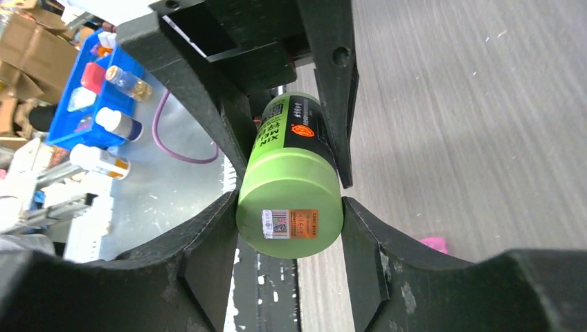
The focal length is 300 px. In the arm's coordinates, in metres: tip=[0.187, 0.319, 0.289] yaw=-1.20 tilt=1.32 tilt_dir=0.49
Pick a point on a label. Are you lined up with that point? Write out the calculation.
Label: at (288, 224)
Spot straight below the gripper: (289, 200)
Offset right in the image ≈ 0.004 m
Offset up in the image ≈ -0.014 m
Image right, in the arm's axes = (cos(yaw), sin(yaw)) = (cos(-1.20), sin(-1.20)) = (0.362, -0.932)
Image up, in the arm's axes = (-sin(yaw), cos(yaw)) = (0.932, 0.362)
Move = offset right × image right + offset up × image up = 0.004 × (0.362, -0.932) + (-0.014) × (0.932, 0.362) = (-0.012, -0.009) m
New position = tip + move = (0.187, 0.319) + (-0.012, -0.009) = (0.175, 0.310) m
Length of the move = √((-0.012)² + (-0.009)²) = 0.015 m
Lined up (within 0.02 m)? 0.015 < 0.02, so yes
